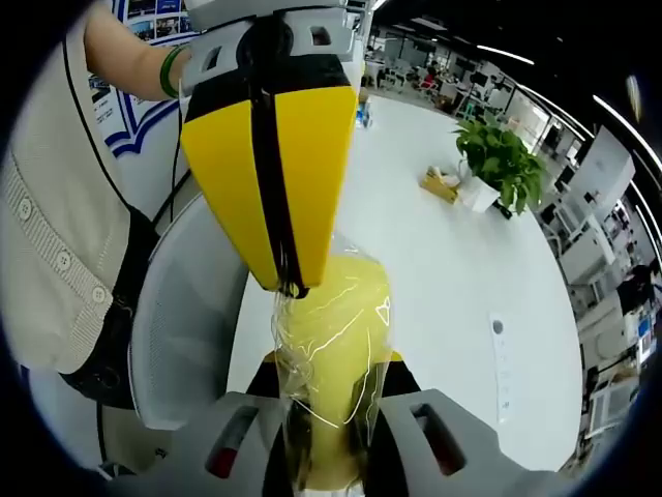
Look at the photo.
Of the potted plant seen at (500, 161) and the small yellow box seen at (440, 184), nearest the camera position is the potted plant.
The range from the camera to the white power strip seen at (502, 362) is 34.8 cm.
Of the grey chair seen at (186, 311) and the surface at (175, 120), the more remote from the camera is the surface at (175, 120).
The image puts the surface at (267, 347) at a depth of 34.7 cm.
Between the surface at (447, 100) and the surface at (182, 335), the one lying at greater depth is the surface at (447, 100).
The depth of the surface at (181, 309) is 28.9 cm.
